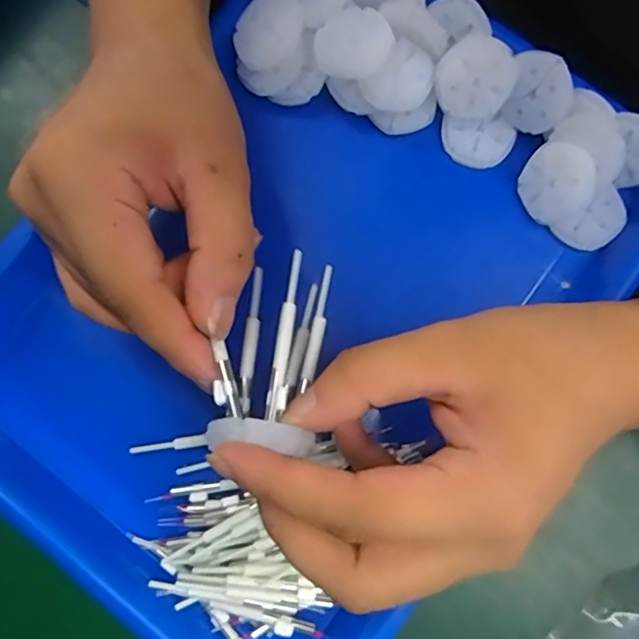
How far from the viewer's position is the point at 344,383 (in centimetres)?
18.7

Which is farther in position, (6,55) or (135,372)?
(6,55)

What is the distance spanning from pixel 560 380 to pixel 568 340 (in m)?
0.017

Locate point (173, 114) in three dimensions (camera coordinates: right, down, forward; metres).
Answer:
(-0.051, -0.071, 0.198)

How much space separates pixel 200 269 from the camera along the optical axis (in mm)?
195

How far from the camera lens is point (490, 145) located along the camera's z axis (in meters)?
0.295

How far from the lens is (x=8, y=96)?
32.1 centimetres

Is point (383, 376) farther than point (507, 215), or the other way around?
point (507, 215)

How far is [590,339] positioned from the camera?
0.201 metres

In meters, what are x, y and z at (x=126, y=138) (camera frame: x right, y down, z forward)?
(-0.063, -0.059, 0.186)

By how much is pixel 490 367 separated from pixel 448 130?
0.158 m

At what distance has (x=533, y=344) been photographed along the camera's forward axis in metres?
0.198

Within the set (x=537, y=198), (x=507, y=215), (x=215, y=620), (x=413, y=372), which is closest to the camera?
(x=413, y=372)

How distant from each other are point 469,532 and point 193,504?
14.4cm

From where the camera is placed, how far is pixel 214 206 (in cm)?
20.0

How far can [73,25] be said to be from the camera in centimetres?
32.6

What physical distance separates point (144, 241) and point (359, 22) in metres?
0.174

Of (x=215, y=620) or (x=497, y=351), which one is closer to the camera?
(x=497, y=351)

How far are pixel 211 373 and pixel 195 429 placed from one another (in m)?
0.082

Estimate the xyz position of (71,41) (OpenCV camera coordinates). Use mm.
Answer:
(-141, -158, 326)

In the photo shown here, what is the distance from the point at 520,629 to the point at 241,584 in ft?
0.443

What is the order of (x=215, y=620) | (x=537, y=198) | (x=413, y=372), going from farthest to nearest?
(x=537, y=198) > (x=215, y=620) > (x=413, y=372)

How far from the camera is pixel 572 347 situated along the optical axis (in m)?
0.199
